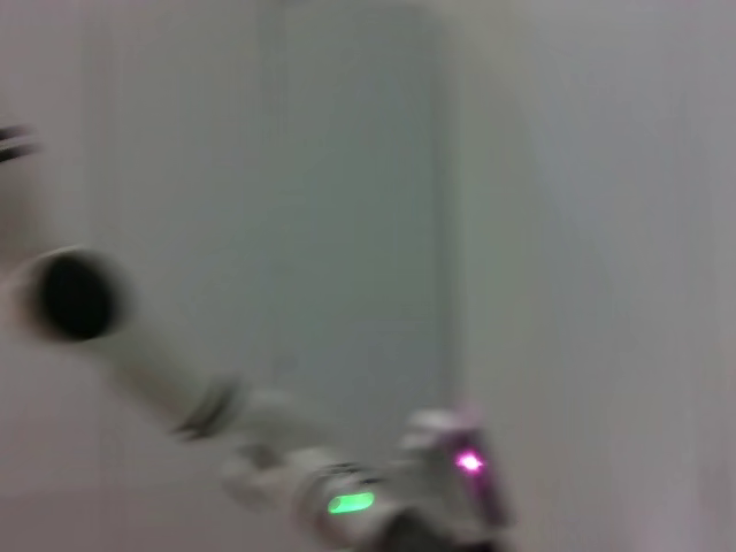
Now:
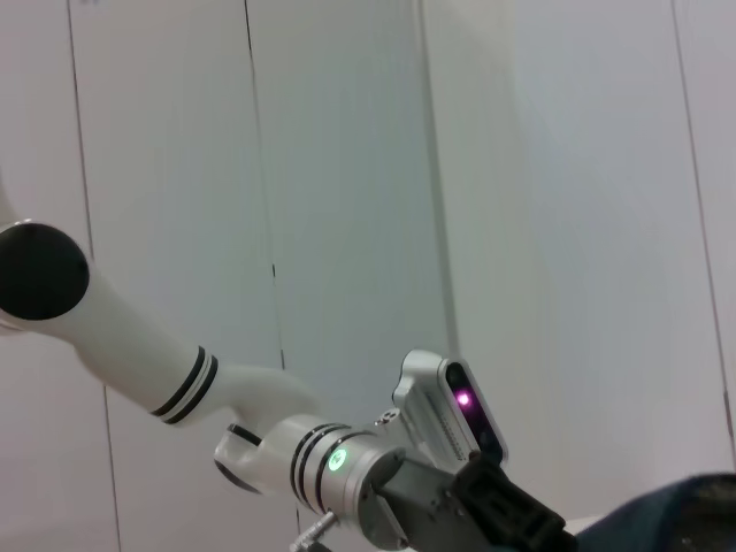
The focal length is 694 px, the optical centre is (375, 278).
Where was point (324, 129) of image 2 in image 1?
[361, 139]
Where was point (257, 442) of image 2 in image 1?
[269, 465]
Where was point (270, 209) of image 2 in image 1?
[298, 210]
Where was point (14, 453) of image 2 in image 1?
[21, 413]
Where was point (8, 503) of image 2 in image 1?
[9, 460]
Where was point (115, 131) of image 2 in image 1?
[159, 115]
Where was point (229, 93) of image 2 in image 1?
[273, 92]
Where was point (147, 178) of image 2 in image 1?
[184, 165]
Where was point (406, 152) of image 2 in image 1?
[437, 171]
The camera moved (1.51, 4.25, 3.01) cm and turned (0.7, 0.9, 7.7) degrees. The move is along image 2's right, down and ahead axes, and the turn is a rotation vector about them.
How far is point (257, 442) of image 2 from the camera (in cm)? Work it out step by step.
In image 1: (269, 465)
Lens distortion: small
With the camera's turn undone = (269, 465) rotated by (-0.7, -0.9, -7.7) degrees = (284, 488)
Disparity in y = 488 − 442 = 46 px
Pixels from centre = 488 − 278 = 210 px
Depth = (focal length × move down − pixels from centre × move ahead) ÷ disparity = (694 × 4.25 − 210 × 3.01) ÷ 46 = (2949.5 − 632.1) ÷ 46 = 2317.4 ÷ 46 = 50.4 cm
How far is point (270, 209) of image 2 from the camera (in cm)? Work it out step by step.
In image 1: (298, 210)
Lens distortion: small
With the camera's turn undone = (298, 210) rotated by (-0.7, -0.9, -7.7) degrees = (279, 230)
Disparity in y = 230 − 209 = 21 px
Pixels from centre = 230 − 278 = -48 px
Depth = (focal length × move down − pixels from centre × move ahead) ÷ disparity = (694 × 4.25 − (-48) × 3.01) ÷ 21 = (2949.5 − (-144.48)) ÷ 21 = 3093.98 ÷ 21 = 147.3 cm
